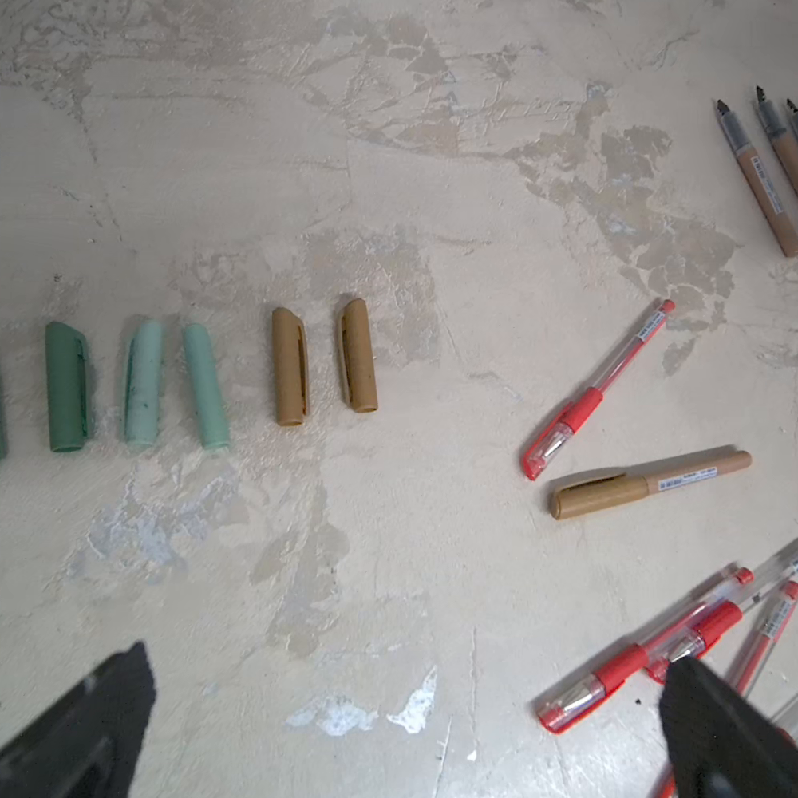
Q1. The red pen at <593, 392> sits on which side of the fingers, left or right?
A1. right

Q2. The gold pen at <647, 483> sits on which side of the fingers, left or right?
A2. right

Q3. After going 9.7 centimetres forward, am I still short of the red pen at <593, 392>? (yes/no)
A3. Yes

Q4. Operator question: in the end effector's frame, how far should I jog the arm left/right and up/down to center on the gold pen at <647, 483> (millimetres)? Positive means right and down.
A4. 142, 97

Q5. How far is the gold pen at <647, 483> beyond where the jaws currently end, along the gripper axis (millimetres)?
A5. 185

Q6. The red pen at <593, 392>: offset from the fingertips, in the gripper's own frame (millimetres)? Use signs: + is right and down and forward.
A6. 114, 58, 215

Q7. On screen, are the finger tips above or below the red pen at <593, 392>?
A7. Below

